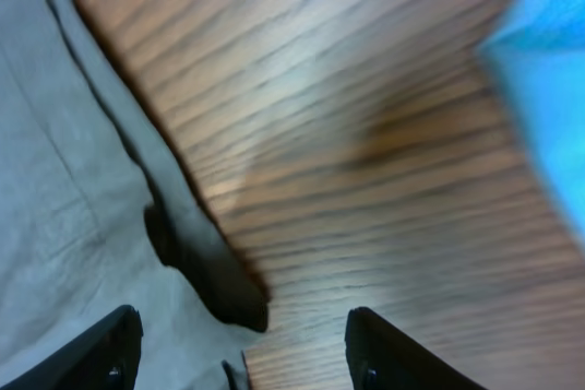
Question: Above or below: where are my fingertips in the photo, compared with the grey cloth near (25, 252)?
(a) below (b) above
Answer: (a) below

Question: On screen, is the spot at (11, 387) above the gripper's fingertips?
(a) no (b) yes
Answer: (a) no

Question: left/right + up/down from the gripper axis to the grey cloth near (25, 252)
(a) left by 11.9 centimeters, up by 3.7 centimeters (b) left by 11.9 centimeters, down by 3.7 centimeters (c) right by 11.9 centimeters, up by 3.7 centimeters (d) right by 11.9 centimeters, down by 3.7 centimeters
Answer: (b) left by 11.9 centimeters, down by 3.7 centimeters

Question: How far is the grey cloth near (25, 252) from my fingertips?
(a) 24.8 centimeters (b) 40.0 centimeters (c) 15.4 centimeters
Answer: (c) 15.4 centimeters

